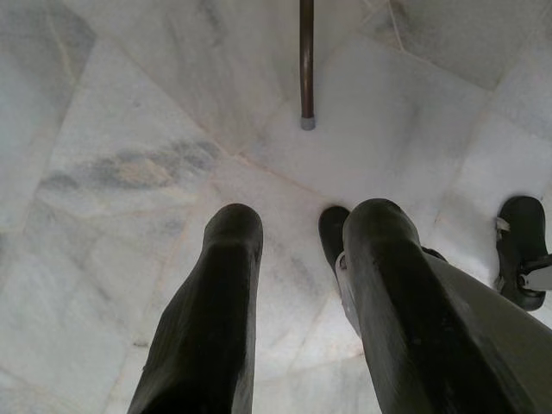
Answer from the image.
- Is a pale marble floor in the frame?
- yes
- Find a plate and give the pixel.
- plate not visible
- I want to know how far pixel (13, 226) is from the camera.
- 0.630 m
